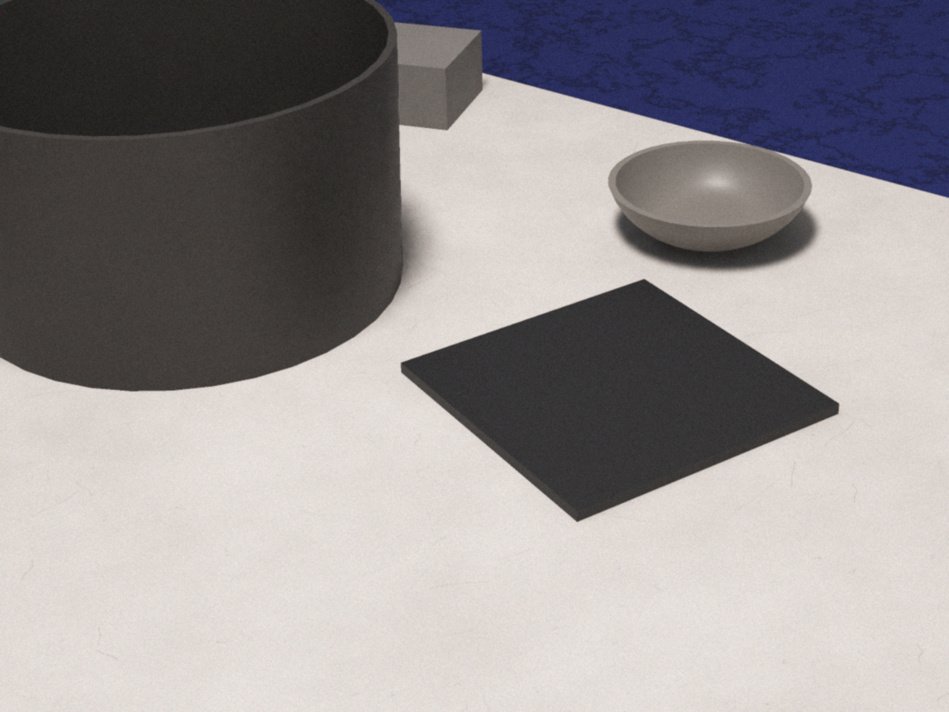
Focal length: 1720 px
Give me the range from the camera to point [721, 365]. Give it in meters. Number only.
0.589
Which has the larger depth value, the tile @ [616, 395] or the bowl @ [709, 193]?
bowl
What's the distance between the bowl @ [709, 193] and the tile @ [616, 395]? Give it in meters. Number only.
0.159
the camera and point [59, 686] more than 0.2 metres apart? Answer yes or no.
Yes
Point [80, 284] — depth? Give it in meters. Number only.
0.572
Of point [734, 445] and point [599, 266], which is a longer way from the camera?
point [599, 266]
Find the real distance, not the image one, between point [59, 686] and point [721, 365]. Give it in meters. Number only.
0.248
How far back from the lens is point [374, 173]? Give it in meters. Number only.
0.602
